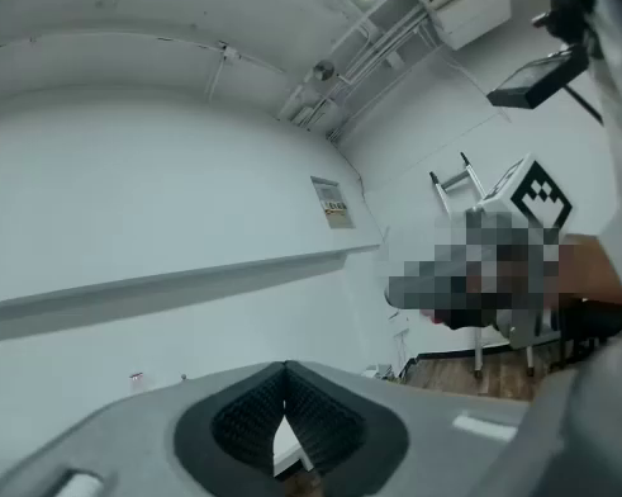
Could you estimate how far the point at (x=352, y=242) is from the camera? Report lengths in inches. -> The estimated depth of the point at (x=352, y=242) from the camera is 46.9 inches.
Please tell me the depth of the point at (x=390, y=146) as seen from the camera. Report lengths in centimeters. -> The camera is separated from the point at (x=390, y=146) by 132.5 centimeters.
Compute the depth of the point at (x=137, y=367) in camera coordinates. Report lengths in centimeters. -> Looking through the camera, the point at (x=137, y=367) is about 47.5 centimeters away.
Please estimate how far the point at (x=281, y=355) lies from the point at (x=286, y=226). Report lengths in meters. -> Between the point at (x=281, y=355) and the point at (x=286, y=226), the distance is 0.655 meters.
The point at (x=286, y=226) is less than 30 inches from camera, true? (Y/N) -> N
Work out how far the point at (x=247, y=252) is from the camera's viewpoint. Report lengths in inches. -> In camera coordinates, the point at (x=247, y=252) has a depth of 28.7 inches.
